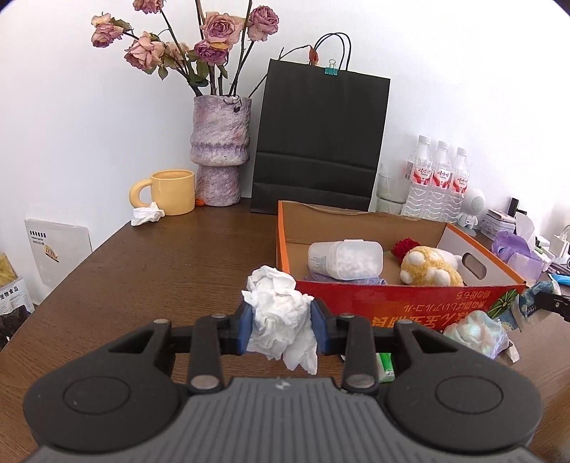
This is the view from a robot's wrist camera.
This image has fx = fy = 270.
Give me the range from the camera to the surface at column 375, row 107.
19 in

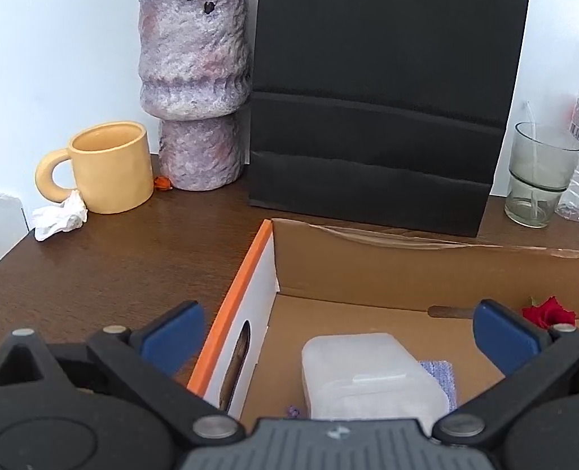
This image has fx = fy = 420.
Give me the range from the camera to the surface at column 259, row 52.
15 in

